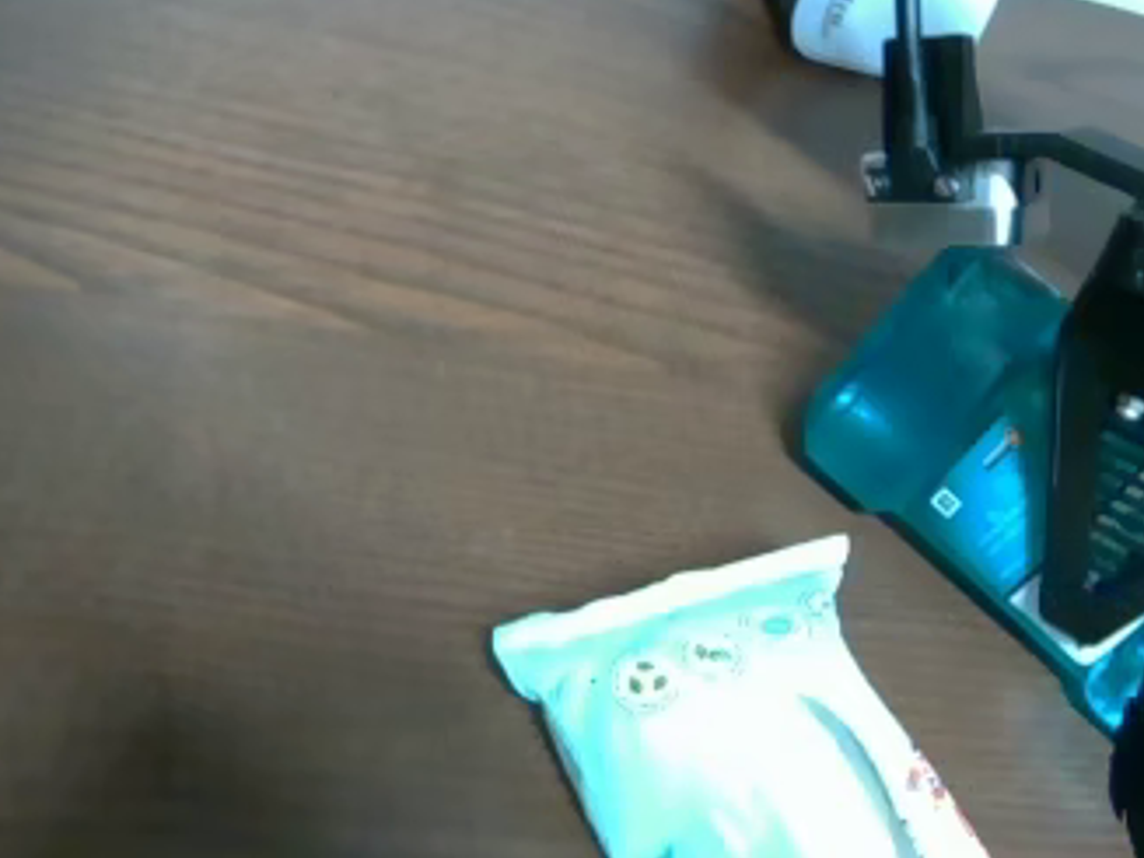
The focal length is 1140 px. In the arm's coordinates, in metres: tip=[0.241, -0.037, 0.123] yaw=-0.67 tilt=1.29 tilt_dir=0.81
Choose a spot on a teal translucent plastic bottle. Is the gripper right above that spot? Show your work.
Teal translucent plastic bottle: at (925, 418)
Where the gripper would land: below the image
Offset right in the image: about 0.129 m
Offset up in the image: about 0.152 m
Image right, in the arm's axes = (cos(yaw), sin(yaw)) = (cos(-0.67), sin(-0.67)) = (0.784, -0.621)
Image up, in the arm's axes = (-sin(yaw), cos(yaw)) = (0.621, 0.784)
Move = offset right * image right + offset up * image up = 0.129 * (0.784, -0.621) + 0.152 * (0.621, 0.784) = (0.196, 0.039) m
New position = tip + move = (0.241, -0.037) + (0.196, 0.039) = (0.437, 0.002) m
Distance to move = sqrt(0.196^2 + 0.039^2) = 0.200 m
Lined up (within 0.02 m)? 0.200 >= 0.02, so no
